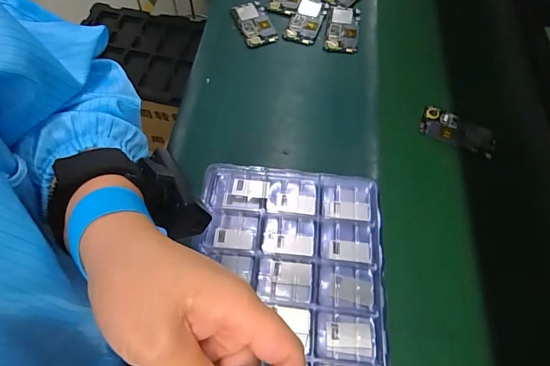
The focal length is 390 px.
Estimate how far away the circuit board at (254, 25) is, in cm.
78.4
